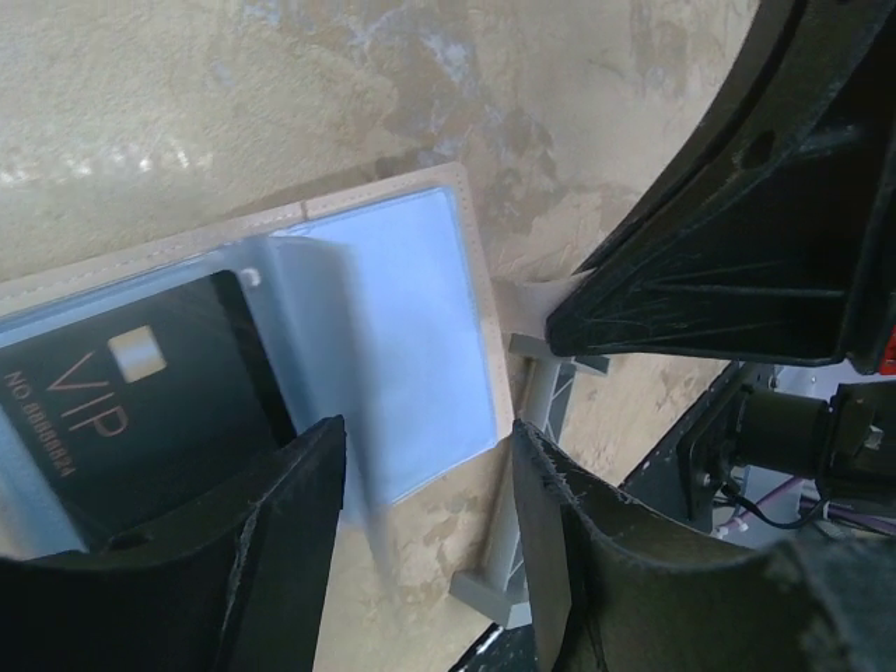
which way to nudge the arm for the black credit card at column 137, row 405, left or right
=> Left.
